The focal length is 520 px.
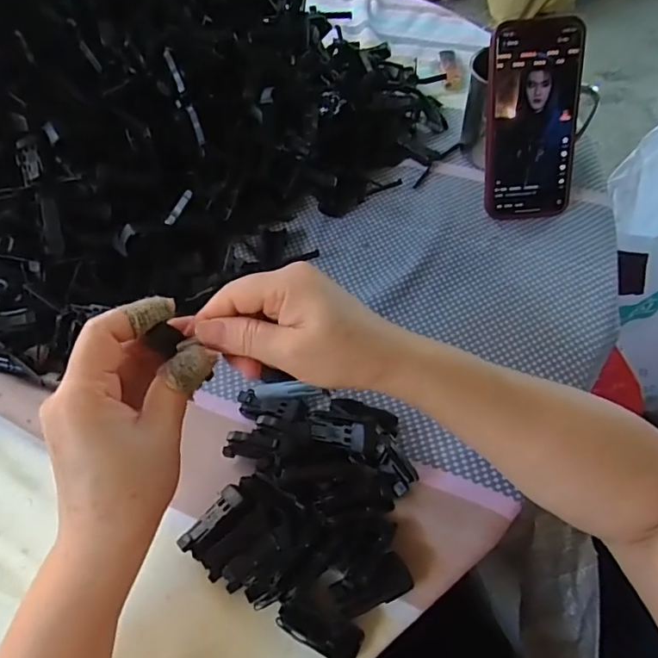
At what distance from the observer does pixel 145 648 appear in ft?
0.963

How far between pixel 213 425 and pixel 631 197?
2.751 ft

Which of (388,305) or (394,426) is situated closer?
(394,426)

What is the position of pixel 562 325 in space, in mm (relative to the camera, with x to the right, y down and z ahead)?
(186, -3, 410)

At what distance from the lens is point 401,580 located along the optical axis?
0.293m

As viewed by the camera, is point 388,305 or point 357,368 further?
point 388,305

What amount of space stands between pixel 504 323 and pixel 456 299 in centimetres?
4.3

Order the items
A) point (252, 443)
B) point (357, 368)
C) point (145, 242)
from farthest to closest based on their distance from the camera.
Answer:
point (145, 242) > point (252, 443) > point (357, 368)

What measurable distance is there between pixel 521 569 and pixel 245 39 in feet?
1.947

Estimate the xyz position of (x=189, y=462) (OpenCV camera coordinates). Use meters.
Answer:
(-0.093, 0.089, 0.347)

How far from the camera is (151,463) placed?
0.244m

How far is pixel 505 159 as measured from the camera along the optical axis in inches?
18.31

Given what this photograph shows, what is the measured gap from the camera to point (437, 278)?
1.450ft

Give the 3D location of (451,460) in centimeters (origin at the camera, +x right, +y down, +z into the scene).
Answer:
(8.2, 8.7, 34.4)

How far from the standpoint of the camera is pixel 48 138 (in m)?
0.431

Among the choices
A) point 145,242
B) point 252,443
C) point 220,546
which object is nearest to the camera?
point 220,546

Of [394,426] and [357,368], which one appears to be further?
[394,426]

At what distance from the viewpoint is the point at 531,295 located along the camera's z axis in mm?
431

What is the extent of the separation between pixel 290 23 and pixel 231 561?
48.8 centimetres

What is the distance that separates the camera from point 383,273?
449mm

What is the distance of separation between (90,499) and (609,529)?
0.281 m

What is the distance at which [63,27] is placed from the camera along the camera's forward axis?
1.480 feet

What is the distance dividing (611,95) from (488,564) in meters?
2.248
